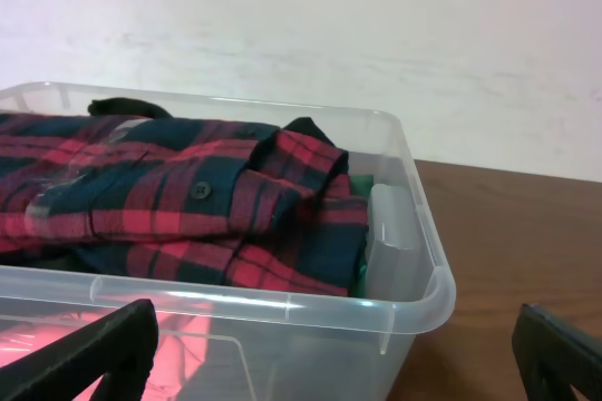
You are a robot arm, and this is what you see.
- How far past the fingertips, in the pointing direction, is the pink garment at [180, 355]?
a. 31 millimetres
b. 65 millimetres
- b
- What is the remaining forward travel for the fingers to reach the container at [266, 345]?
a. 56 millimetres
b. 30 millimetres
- a
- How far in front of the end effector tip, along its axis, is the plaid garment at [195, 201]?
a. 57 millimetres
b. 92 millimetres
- b
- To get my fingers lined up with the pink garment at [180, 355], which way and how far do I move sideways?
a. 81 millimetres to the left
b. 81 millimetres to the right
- a
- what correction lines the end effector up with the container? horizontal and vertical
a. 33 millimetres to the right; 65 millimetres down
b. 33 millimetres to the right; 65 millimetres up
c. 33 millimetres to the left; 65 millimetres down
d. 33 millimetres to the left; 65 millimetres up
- c
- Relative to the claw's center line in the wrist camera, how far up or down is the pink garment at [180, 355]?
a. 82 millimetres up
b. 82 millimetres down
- b
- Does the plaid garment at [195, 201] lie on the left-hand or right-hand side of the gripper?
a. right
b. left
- b
